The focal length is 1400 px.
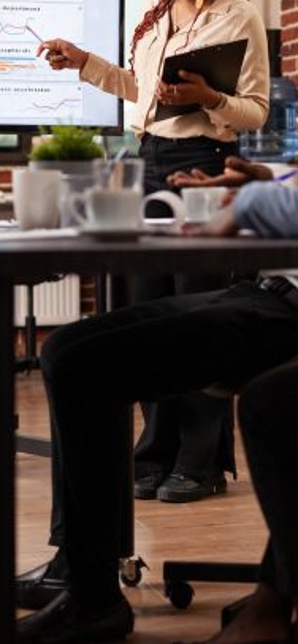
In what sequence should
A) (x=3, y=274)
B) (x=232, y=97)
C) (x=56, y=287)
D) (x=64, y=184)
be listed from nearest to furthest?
(x=3, y=274)
(x=64, y=184)
(x=232, y=97)
(x=56, y=287)

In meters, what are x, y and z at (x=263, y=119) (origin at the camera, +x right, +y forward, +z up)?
(0.29, 3.49, 0.51)

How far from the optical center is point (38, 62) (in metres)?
3.67

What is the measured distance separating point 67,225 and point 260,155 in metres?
5.02

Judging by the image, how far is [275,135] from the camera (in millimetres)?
6680

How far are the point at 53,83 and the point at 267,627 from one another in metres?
2.02

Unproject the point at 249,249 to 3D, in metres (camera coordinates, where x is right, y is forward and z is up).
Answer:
(0.11, 1.54, 0.08)

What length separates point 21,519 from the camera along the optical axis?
11.1ft

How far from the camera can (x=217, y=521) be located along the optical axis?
10.9 ft

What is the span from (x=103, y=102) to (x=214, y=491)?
1068 millimetres

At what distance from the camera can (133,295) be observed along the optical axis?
3.60 metres

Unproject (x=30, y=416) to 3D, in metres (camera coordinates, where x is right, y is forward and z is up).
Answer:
(-0.42, 5.05, -0.34)

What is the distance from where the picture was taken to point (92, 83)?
11.5 ft

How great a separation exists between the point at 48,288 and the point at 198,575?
4795mm

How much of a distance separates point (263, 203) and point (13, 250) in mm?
383

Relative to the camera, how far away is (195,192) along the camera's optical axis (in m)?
1.93

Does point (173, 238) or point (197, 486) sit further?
point (197, 486)

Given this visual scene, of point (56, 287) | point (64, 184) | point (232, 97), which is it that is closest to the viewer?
point (64, 184)

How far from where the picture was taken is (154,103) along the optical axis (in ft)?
11.6

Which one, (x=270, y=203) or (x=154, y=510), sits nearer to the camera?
(x=270, y=203)

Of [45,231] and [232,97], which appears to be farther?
[232,97]

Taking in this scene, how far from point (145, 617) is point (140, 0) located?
5.43 meters

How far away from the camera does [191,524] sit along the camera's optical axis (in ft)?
10.8
